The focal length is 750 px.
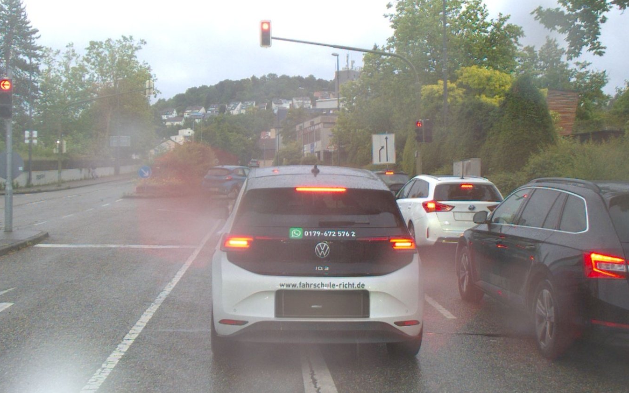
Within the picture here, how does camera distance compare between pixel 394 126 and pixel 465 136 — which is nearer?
pixel 465 136

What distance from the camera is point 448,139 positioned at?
103 ft

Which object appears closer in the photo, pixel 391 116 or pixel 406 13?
pixel 391 116

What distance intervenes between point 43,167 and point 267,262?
5079cm

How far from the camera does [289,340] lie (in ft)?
18.8

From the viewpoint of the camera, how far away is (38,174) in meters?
51.6

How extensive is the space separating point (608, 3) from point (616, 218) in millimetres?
11373

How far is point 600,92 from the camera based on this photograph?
262 feet

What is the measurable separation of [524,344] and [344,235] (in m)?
2.08

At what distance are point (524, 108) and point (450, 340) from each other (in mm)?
21565

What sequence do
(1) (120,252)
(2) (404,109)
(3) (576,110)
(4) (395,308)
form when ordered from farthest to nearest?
1. (3) (576,110)
2. (2) (404,109)
3. (1) (120,252)
4. (4) (395,308)

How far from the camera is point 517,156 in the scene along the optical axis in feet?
84.8

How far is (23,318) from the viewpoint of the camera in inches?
302

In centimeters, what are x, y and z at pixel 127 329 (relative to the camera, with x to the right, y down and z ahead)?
(-182, 123, 732)

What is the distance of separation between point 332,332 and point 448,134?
26841mm

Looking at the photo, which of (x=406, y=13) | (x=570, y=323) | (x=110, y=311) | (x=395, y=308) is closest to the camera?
(x=395, y=308)

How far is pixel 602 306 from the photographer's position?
5836 mm

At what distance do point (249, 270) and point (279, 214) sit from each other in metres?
0.47

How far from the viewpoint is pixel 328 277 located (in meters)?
5.71

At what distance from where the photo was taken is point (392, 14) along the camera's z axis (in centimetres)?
5671

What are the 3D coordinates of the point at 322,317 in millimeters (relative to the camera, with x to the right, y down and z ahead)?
(59, 871, 5719)

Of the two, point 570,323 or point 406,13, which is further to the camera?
point 406,13

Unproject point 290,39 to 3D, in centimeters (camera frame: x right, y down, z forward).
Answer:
(-94, -586, 2934)
